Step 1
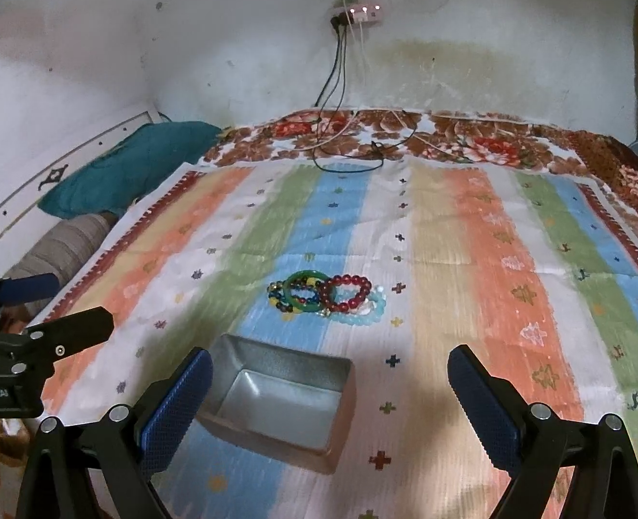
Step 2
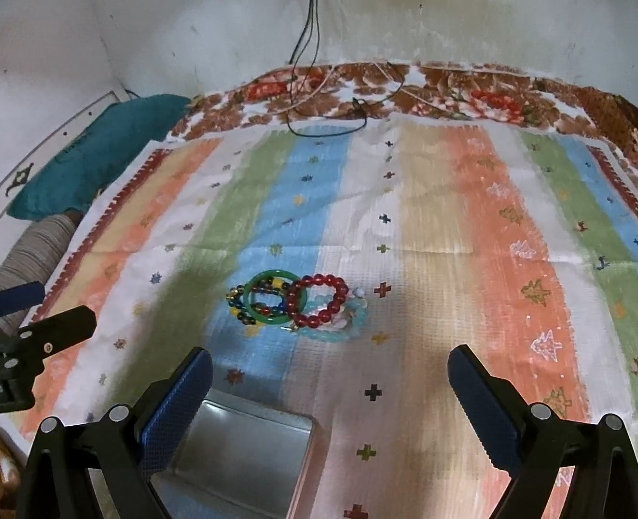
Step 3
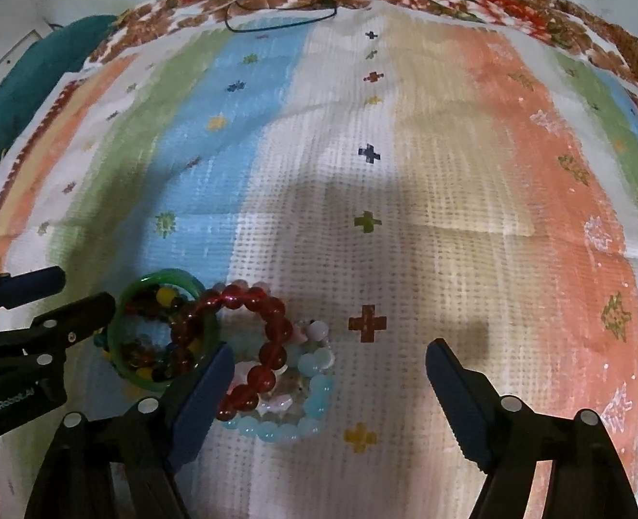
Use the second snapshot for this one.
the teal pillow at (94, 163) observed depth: 63.3 cm.
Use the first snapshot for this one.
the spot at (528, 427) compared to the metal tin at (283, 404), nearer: The spot at (528, 427).
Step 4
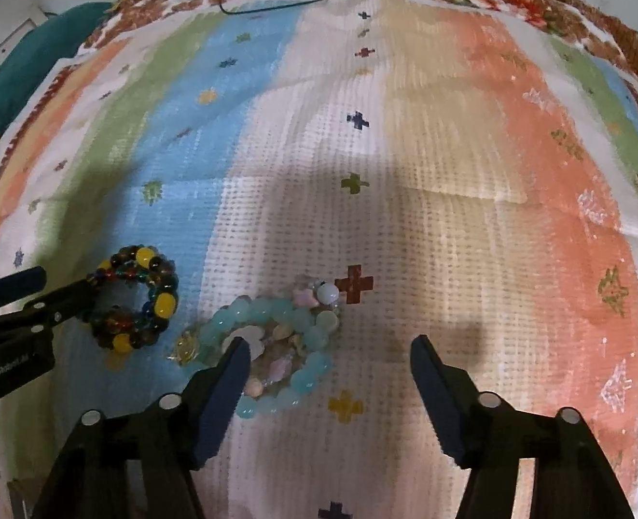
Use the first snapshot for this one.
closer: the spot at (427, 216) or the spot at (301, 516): The spot at (301, 516).
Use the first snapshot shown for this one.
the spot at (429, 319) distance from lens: 34.6 cm.
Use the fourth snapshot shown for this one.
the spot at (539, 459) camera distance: 5.0 cm.
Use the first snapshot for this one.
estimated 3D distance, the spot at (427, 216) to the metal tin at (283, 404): 41.0 cm.
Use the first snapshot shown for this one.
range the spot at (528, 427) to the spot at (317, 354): 21.4 cm.
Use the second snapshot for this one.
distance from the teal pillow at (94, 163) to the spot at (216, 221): 54.2 cm.
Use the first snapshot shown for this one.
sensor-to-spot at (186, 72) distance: 100.1 cm.
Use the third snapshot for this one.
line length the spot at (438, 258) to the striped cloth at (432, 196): 4.4 cm.
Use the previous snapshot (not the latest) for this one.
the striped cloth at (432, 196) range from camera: 17.8 cm.
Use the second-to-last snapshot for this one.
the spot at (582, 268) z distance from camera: 14.6 cm.
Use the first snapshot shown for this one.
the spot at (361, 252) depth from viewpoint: 46.7 cm.
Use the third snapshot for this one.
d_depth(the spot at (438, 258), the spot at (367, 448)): 3.8 cm.
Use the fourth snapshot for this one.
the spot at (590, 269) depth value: 13.6 cm.
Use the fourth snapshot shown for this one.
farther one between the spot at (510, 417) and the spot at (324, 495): The spot at (324, 495).
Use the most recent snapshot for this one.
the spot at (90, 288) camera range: 15.8 cm.
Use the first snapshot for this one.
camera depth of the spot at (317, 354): 25.8 cm.
